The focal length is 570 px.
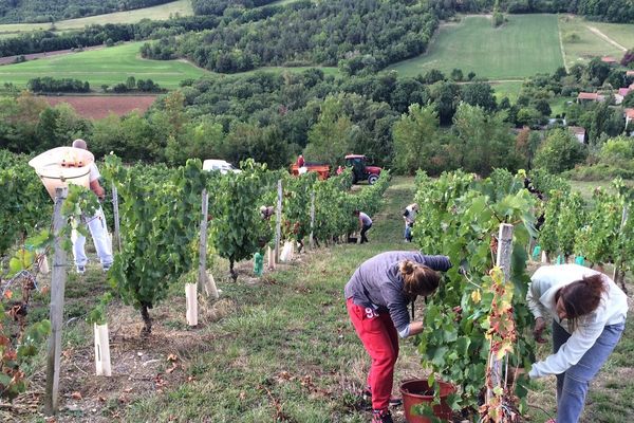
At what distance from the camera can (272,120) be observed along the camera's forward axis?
5559 centimetres

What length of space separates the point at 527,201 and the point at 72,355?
156 inches

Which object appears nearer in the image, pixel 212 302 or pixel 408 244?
pixel 212 302

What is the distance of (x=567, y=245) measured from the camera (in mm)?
12297

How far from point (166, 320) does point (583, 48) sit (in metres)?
78.6

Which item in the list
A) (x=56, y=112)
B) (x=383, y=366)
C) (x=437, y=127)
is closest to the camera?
(x=383, y=366)

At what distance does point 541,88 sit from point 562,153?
773 inches

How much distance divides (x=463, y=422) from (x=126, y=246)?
3393 mm

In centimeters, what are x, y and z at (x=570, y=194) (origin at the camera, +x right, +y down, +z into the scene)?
(609, -42, 1381)

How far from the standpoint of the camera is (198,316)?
6.17 m

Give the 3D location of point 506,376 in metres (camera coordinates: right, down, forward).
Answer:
(1.10, 0.96, 3.34)

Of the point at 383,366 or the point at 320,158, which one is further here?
the point at 320,158

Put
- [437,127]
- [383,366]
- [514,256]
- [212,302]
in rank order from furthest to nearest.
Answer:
1. [437,127]
2. [212,302]
3. [383,366]
4. [514,256]

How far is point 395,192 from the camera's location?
29453 mm

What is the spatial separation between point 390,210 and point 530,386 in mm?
21034

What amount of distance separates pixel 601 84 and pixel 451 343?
75122mm

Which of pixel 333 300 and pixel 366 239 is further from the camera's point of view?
pixel 366 239

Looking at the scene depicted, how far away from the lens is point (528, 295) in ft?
12.7

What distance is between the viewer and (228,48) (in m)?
73.1

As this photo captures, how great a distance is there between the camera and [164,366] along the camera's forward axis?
4914 millimetres

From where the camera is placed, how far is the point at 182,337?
5535mm

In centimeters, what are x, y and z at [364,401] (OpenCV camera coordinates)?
(37, 150, 454)

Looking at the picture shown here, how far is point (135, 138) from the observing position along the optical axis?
43.9m
